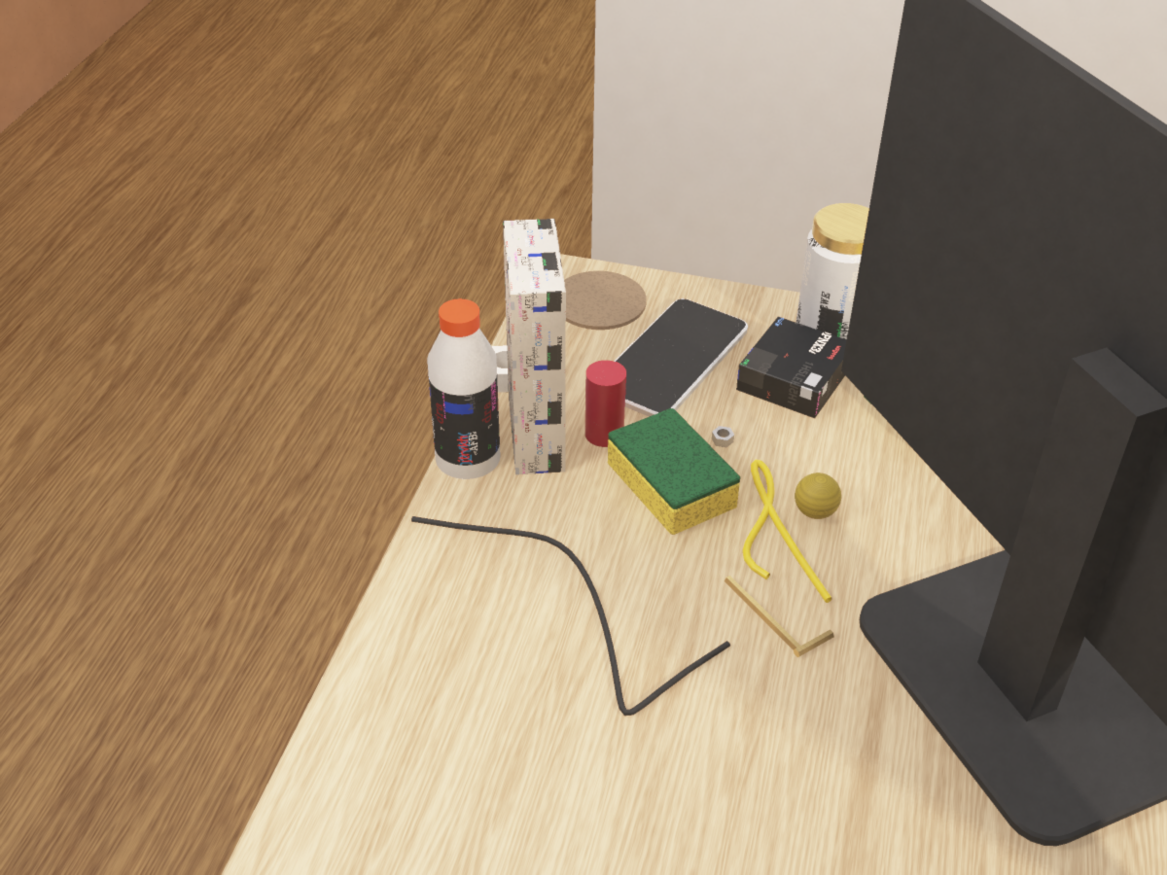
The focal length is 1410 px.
the hex key near <775, 624>-to-nut near <723, 433> depth gap - 6.2 inches
Distance (the nut near <723, 433>, the coaster near <603, 299>) - 8.2 inches
the coaster near <603, 299> vs point <688, 460> farther - The coaster near <603, 299>
point <945, 434> observed depth - 38.8 inches
point <997, 87> depth from viewpoint - 32.9 inches
point <506, 588> compared to point <691, 854>, nearer - Point <691, 854>
point <158, 120> distance from lens - 132.6 inches
